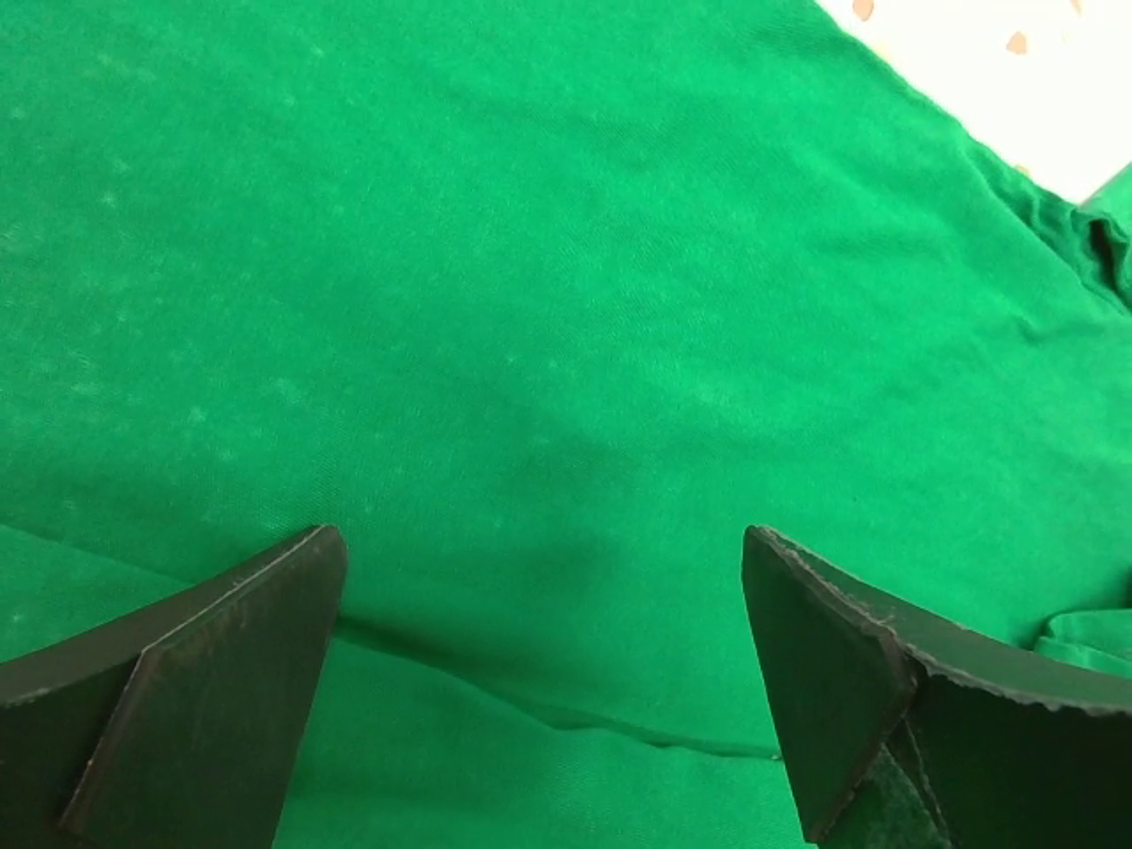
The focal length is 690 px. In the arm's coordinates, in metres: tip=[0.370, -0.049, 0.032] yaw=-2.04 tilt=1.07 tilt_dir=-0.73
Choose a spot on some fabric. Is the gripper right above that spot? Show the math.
Fabric: pixel (543, 296)
Going straight down, the gripper lands at: (508, 544)
Error right in the image: about 0.009 m
Error up in the image: about 0.063 m
Image right, in the arm's axes = (cos(yaw), sin(yaw)) = (cos(-2.04), sin(-2.04)) = (-0.452, -0.892)
Image up, in the arm's axes = (-sin(yaw), cos(yaw)) = (0.892, -0.452)
Move = error right * image right + error up * image up = 0.009 * (-0.452, -0.892) + 0.063 * (0.892, -0.452) = (0.052, -0.037) m
Target = tip + move = (0.370, -0.049) + (0.052, -0.037) = (0.422, -0.086) m
Length of the move = sqrt(0.052^2 + (-0.037)^2) = 0.064 m
Lined up (within 0.02 m)? 0.064 >= 0.02, so no
